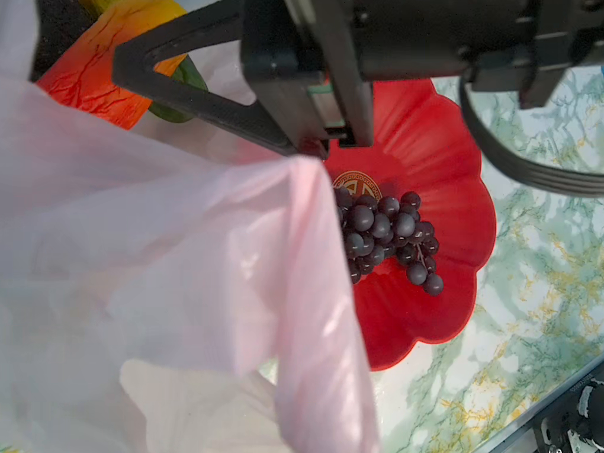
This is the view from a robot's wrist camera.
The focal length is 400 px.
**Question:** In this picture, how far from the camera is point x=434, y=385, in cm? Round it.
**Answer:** 39 centimetres

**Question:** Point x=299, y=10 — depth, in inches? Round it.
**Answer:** 3 inches

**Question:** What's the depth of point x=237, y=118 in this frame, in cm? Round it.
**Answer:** 15 centimetres

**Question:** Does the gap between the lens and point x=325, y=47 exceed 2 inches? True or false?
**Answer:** True

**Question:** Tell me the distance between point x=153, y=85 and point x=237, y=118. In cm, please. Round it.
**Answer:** 4 centimetres

